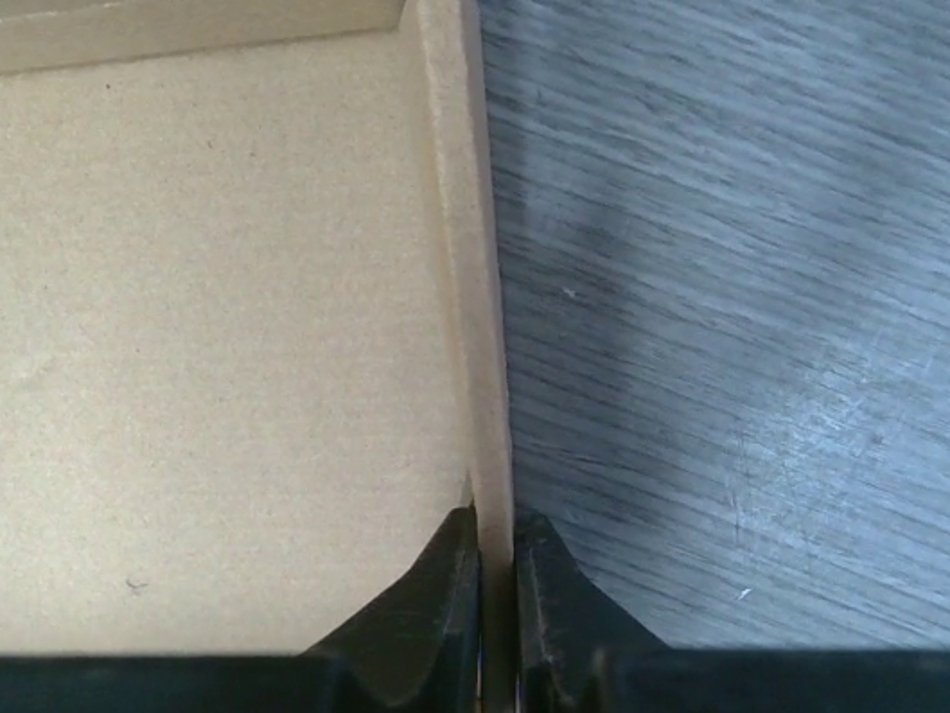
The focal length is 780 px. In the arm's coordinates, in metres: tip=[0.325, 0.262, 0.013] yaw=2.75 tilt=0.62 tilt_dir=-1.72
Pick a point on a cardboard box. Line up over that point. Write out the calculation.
Cardboard box: at (131, 343)
Going straight down, the gripper lands at: (495, 529)
Error right in the picture: about -0.068 m
Error up in the picture: about 0.035 m
Picture right, in the arm's axes = (cos(yaw), sin(yaw)) = (cos(2.75), sin(2.75)) = (-0.924, 0.382)
Picture up, in the arm's axes = (-sin(yaw), cos(yaw)) = (-0.382, -0.924)
Move = error right * picture right + error up * picture up = -0.068 * (-0.924, 0.382) + 0.035 * (-0.382, -0.924) = (0.049, -0.058) m
New position = tip + move = (0.325, 0.262) + (0.049, -0.058) = (0.374, 0.204) m
Length of the move = sqrt(0.049^2 + (-0.058)^2) = 0.076 m
Lined up already (within 0.02 m)? 0.076 >= 0.02, so no
